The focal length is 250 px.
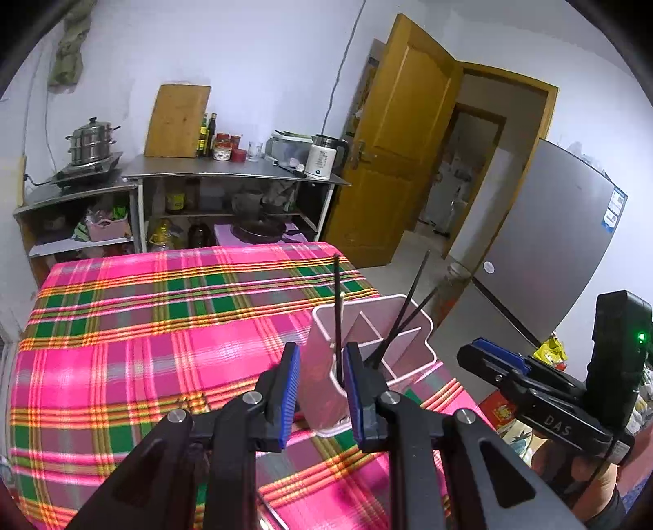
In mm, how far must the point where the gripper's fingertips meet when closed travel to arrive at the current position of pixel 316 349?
128

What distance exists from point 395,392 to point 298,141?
4.794 feet

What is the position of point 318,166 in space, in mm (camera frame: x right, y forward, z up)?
(-24, 1214, 621)

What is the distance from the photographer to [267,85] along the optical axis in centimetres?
113.3

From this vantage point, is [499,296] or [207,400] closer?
[207,400]

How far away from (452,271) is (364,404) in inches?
114.58

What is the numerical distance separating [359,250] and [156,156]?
62.25 inches

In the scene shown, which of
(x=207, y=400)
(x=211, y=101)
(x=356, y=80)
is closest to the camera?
(x=207, y=400)

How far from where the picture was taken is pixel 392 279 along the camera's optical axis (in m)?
2.121

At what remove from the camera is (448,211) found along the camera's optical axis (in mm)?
3678

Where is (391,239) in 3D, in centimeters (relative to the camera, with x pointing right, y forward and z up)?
(58.5, 209.6, 39.2)

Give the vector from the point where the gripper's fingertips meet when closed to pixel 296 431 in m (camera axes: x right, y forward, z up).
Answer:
(-0.034, 0.142, -0.147)

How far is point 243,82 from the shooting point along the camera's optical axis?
1052 millimetres

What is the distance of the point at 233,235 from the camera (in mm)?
1355

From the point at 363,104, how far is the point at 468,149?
2607mm

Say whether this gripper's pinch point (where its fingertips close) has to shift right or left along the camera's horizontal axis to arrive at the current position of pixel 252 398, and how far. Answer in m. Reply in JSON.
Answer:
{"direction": "left", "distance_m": 0.025}

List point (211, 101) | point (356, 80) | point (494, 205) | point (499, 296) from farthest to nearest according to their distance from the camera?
point (494, 205)
point (356, 80)
point (211, 101)
point (499, 296)

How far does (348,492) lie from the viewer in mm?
220

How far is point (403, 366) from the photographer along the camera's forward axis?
0.332 m

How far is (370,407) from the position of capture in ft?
0.244

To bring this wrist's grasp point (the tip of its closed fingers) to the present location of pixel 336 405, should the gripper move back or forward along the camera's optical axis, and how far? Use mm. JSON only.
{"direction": "forward", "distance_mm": 106}

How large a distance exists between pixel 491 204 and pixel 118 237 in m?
3.262

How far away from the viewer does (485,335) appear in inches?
39.46

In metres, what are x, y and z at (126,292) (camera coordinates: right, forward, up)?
(-0.359, 0.354, -0.013)

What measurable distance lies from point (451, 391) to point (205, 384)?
0.401 meters

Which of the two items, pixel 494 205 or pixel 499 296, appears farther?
pixel 494 205
